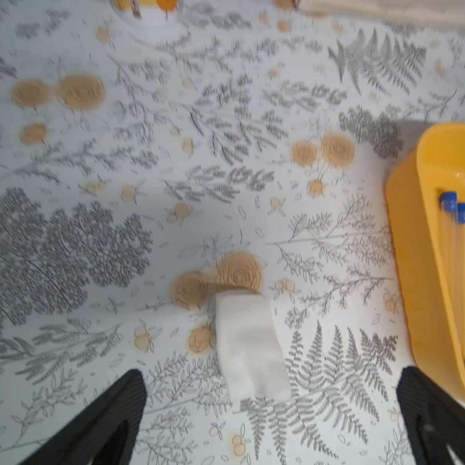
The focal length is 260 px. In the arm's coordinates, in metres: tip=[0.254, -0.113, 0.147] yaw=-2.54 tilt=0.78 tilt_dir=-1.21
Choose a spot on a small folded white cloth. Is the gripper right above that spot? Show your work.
Small folded white cloth: pixel (250, 346)
Spot straight below the gripper: (232, 341)
Error right in the image ≈ 0.015 m
Error up in the image ≈ -0.003 m
Image right, in the arm's axes = (cos(yaw), sin(yaw)) = (cos(-2.54), sin(-2.54)) = (-0.824, -0.566)
Image up, in the arm's axes = (-sin(yaw), cos(yaw)) = (0.566, -0.824)
Move = error right × image right + error up × image up = 0.015 × (-0.824, -0.566) + (-0.003) × (0.566, -0.824) = (-0.014, -0.006) m
Goal = tip + move = (0.254, -0.113) + (-0.014, -0.006) = (0.240, -0.119) m
Distance to move = √((-0.014)² + (-0.006)²) = 0.015 m
Lined up (within 0.02 m)? 0.015 < 0.02, so yes
